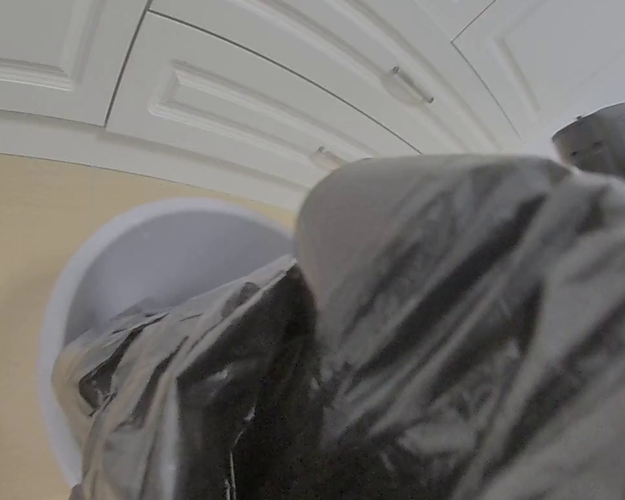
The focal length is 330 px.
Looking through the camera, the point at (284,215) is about 72.2 cm away.
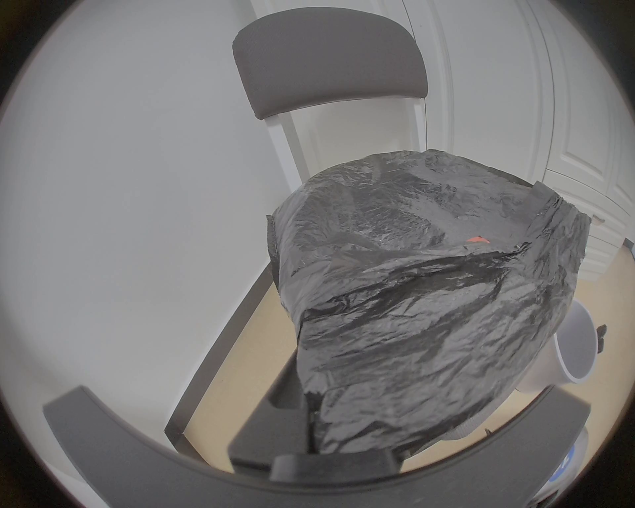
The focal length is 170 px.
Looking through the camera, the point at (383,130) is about 40.0 cm away.
